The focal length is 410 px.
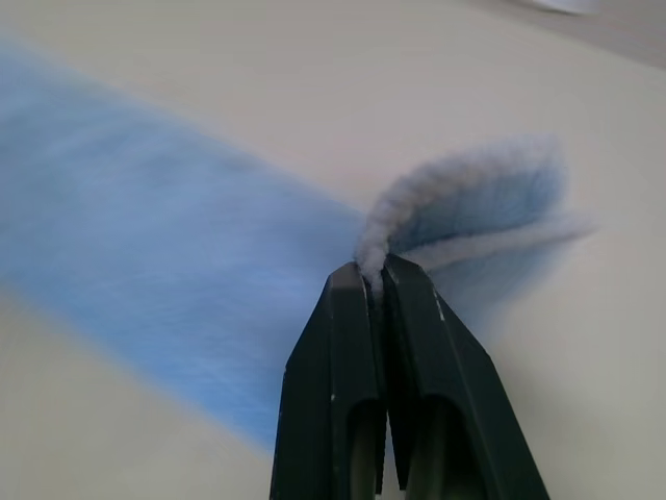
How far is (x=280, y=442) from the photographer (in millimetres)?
57

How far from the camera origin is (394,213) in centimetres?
8.8

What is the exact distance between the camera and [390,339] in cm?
7.1

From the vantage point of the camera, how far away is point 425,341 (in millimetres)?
63

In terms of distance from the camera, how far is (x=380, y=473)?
0.220ft

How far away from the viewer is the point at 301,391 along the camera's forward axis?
6.1cm

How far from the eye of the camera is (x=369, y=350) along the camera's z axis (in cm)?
6.3

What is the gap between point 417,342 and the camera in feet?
0.206
